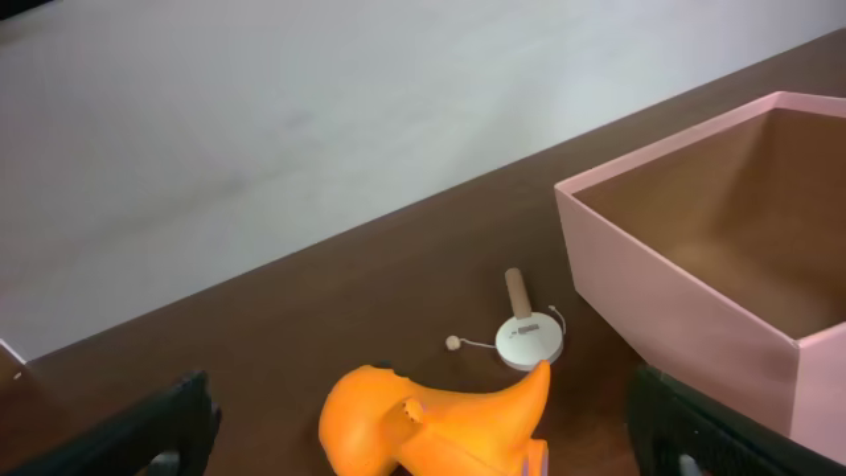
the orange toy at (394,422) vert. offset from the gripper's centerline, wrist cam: 12.2 cm down
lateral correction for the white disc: right
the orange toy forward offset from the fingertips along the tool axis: 9.6 cm
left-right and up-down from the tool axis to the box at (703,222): 23.3 cm right, 7.2 cm down
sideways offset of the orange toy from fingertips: 1.6 cm left
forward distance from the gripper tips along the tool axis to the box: 25.5 cm
